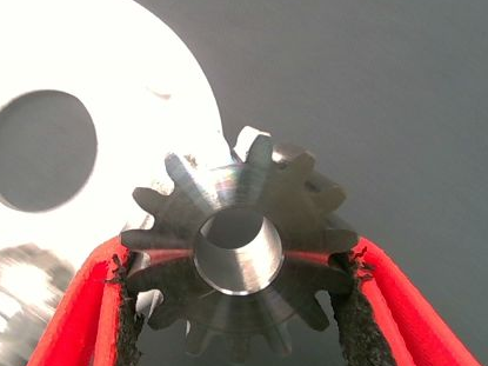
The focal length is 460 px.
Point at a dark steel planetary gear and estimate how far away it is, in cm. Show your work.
Position in the image: (236, 291)
Edges: (129, 278), (342, 226)
Span in the image = sqrt((342 - 129)**2 + (278 - 226)**2) = 219 px
Real span ~ 3.9 cm
Depth = focal length * real span / span in the image = 460 * 3.9 / 219 = 8.2 cm
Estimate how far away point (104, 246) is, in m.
0.085
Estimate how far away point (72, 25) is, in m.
0.175
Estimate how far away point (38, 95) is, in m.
0.178
